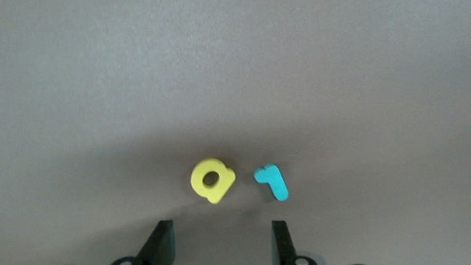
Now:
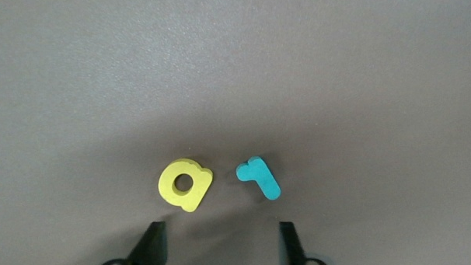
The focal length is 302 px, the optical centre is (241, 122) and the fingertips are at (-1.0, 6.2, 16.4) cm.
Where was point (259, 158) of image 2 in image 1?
[274, 165]
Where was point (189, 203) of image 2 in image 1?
[214, 196]
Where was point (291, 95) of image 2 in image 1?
[304, 117]
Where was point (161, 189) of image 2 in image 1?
[193, 182]
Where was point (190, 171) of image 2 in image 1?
[218, 169]
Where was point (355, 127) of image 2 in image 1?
[355, 146]
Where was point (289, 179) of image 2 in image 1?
[297, 184]
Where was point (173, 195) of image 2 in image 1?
[202, 188]
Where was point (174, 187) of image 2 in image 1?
[203, 181]
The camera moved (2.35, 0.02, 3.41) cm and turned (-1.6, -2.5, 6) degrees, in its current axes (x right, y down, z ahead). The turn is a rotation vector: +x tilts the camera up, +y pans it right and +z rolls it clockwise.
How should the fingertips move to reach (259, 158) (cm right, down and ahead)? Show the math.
Same point in image 1: (274, 165)
Lens distortion: small
With the camera's turn undone = (274, 165) rotated by (1.6, 2.5, -6) degrees = (291, 152)
Shift in x = 291 - 259 = 32 px
Pixels from centre = 291 - 241 = 50 px
Depth = (focal length * move right - pixels from centre * move ahead) / shift = (302 * 2.35 - 50 * 3.41) / 32 = (709.7 - 170.5) / 32 = 539.2 / 32 = 16.9 cm
Right of the camera = (x - centre x) * depth / focal length = (259 - 241) * 16.9 / 302 = 1.0 cm
Down from the camera = (y - centre y) * depth / focal length = (158 - 122) * 16.9 / 302 = 2.0 cm
From the fingertips = (right, down, depth) - fingertips = (1.0, 2.0, 16.9) - (-1.0, 6.2, 16.4) = (2.0, -4.2, 0.5) cm
If I closed now, would that point be between the fingertips? no
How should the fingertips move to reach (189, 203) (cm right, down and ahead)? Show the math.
Same point in image 1: (214, 196)
Lens distortion: small
With the camera's turn undone = (214, 196) rotated by (1.6, 2.5, -6) degrees = (235, 189)
Shift in x = 235 - 189 = 46 px
Pixels from centre = 235 - 241 = -6 px
Depth = (focal length * move right - pixels from centre * move ahead) / shift = (302 * 2.35 - (-6) * 3.41) / 46 = (709.7 - (-20.46)) / 46 = 730.16 / 46 = 15.9 cm
Right of the camera = (x - centre x) * depth / focal length = (189 - 241) * 15.9 / 302 = -2.7 cm
Down from the camera = (y - centre y) * depth / focal length = (203 - 122) * 15.9 / 302 = 4.3 cm
From the fingertips = (right, down, depth) - fingertips = (-2.7, 4.3, 15.9) - (-1.0, 6.2, 16.4) = (-1.7, -1.9, -0.5) cm
If I closed now, would that point be between the fingertips? no
